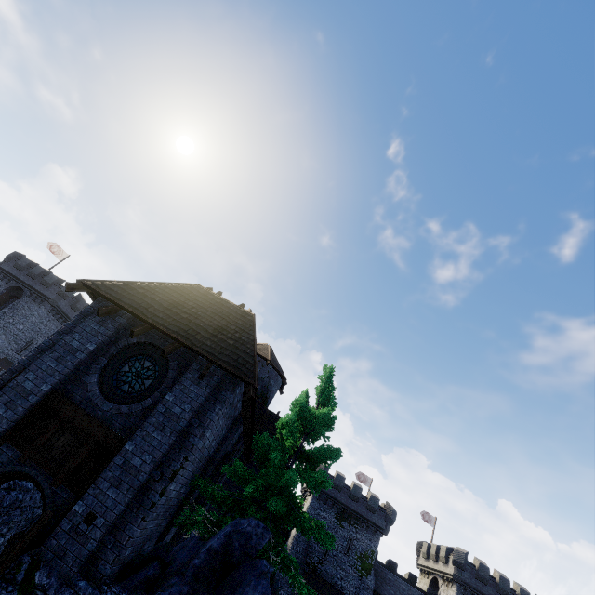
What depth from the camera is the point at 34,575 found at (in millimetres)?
6133

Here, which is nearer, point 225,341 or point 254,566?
point 254,566

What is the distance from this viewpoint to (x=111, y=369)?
30.6 feet

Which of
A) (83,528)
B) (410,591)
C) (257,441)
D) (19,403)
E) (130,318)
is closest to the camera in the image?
(83,528)

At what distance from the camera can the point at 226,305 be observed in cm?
1259

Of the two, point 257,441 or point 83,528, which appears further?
point 257,441

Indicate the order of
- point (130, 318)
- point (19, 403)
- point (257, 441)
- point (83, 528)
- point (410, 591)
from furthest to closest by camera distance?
1. point (410, 591)
2. point (257, 441)
3. point (130, 318)
4. point (19, 403)
5. point (83, 528)

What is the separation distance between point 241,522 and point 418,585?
176 feet

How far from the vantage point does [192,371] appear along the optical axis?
362 inches

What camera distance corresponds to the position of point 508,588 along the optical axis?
36125mm

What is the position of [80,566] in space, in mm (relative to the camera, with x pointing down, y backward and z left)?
(5842, -6457, 4712)

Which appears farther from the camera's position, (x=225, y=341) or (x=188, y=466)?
(x=225, y=341)

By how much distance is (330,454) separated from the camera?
11.1m

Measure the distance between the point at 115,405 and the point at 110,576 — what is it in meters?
3.83

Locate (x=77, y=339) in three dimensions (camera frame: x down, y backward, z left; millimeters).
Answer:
(1319, -9273, 6854)

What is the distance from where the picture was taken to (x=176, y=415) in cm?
842

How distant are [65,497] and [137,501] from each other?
175cm

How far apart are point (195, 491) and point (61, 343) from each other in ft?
21.3

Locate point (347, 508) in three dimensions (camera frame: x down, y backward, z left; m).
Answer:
(27.74, -39.19, -6.55)

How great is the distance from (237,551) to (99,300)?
877 centimetres

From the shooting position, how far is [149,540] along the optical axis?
8.39 metres

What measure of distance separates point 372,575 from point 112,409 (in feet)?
143

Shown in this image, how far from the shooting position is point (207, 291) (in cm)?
1305
